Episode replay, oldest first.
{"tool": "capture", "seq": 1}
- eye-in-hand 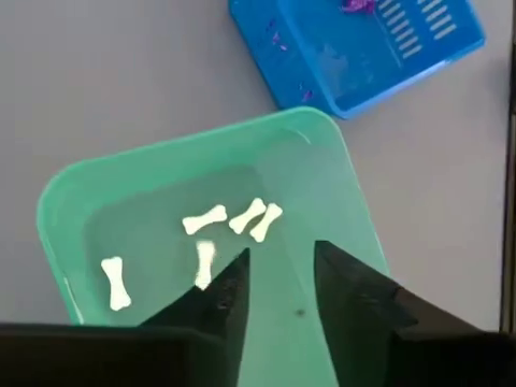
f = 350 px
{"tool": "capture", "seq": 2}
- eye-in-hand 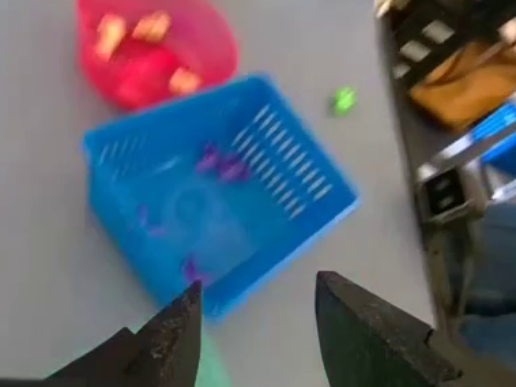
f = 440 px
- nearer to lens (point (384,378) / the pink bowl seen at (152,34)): point (384,378)
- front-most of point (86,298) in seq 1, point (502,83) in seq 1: point (86,298) in seq 1
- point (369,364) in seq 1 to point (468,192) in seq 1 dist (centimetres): 29.8
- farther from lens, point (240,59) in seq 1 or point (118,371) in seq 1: point (240,59) in seq 1
